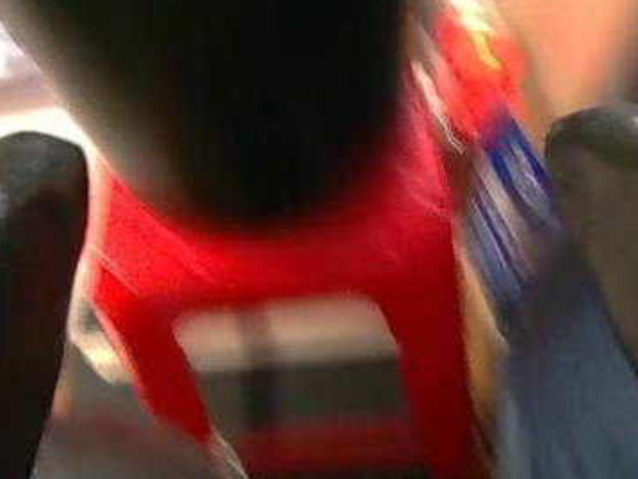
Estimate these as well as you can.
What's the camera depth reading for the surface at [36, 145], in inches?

3.3 inches

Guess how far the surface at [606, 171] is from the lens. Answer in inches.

3.5 inches

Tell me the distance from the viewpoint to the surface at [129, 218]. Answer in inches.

19.5 inches

